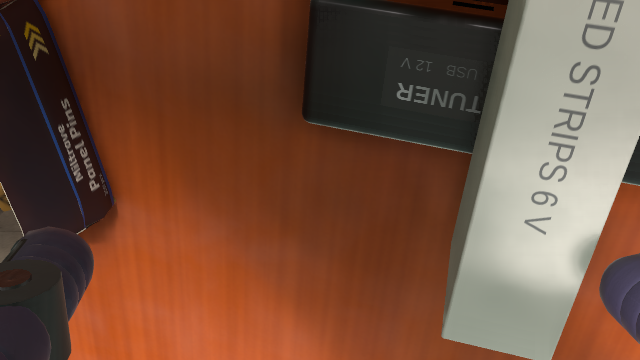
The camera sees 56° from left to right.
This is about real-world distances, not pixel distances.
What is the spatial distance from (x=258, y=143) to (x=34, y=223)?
0.102 meters

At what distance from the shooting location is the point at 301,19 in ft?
0.770

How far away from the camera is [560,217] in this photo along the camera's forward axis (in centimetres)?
16.1

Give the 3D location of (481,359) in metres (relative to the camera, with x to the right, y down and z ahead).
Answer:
(0.080, 0.089, 0.297)

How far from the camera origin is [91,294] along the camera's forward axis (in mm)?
346

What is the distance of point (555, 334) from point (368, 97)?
100 mm

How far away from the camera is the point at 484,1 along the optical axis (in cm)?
21.5

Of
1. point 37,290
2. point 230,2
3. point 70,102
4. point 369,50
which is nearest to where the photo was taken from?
point 37,290

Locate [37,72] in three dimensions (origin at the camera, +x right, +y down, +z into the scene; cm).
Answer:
(-12.0, -4.6, 25.5)

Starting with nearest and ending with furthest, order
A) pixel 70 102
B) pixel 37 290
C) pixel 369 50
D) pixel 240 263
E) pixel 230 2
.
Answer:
pixel 37 290
pixel 369 50
pixel 230 2
pixel 70 102
pixel 240 263

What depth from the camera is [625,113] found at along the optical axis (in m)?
0.143

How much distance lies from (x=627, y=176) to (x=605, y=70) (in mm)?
81

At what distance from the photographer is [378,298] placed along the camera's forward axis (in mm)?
294

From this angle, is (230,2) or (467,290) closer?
(467,290)

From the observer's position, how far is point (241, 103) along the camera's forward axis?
260 mm

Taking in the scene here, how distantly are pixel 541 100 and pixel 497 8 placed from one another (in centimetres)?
7.1

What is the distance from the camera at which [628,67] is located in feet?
0.453

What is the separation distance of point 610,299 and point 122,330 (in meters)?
0.296

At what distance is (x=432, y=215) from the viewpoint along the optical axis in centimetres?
26.4

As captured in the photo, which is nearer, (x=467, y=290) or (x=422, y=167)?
(x=467, y=290)

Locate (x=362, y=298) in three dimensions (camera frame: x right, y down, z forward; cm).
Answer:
(2.1, 5.9, 29.7)

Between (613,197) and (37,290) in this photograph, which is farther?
(613,197)

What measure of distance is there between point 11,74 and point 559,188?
212mm
